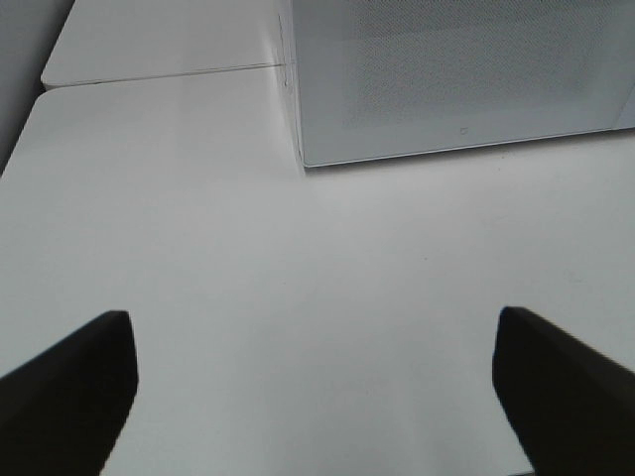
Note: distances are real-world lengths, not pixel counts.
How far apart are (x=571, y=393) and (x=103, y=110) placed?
0.661 meters

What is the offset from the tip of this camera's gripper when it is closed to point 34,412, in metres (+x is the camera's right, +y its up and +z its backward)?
(-0.045, 0.000, 0.041)

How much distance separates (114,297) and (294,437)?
0.207 metres

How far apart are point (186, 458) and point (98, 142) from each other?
401mm

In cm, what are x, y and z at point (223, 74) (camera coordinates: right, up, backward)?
(-12.8, 19.7, -68.3)

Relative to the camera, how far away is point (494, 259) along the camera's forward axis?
440mm

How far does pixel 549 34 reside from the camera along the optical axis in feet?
1.417

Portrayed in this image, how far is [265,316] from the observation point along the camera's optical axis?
0.415m

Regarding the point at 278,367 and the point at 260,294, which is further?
the point at 260,294

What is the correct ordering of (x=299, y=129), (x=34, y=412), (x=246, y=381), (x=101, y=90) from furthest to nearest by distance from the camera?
(x=101, y=90)
(x=299, y=129)
(x=246, y=381)
(x=34, y=412)

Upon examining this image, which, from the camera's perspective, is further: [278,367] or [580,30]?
[580,30]

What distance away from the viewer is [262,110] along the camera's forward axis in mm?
620

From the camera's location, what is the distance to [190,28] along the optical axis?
781 mm

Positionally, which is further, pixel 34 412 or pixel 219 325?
pixel 219 325

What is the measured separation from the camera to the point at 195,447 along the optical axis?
0.347 m

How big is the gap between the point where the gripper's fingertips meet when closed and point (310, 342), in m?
0.285

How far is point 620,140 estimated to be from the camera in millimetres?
535

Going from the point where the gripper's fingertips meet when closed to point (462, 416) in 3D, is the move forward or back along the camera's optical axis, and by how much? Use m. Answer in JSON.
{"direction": "forward", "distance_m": 0.230}

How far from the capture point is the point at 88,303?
0.437m

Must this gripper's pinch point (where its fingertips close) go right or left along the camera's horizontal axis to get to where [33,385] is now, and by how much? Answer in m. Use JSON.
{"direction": "left", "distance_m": 0.048}

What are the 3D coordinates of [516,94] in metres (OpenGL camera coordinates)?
(0.194, 0.118, -0.477)

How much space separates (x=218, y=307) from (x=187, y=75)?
392 millimetres

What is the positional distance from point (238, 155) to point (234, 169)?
0.024 meters

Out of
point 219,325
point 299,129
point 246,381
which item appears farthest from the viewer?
point 299,129

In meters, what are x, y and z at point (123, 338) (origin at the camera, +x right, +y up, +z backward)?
(-0.044, -0.028, -0.113)

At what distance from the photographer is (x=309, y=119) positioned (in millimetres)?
470

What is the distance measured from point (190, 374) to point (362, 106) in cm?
28.0
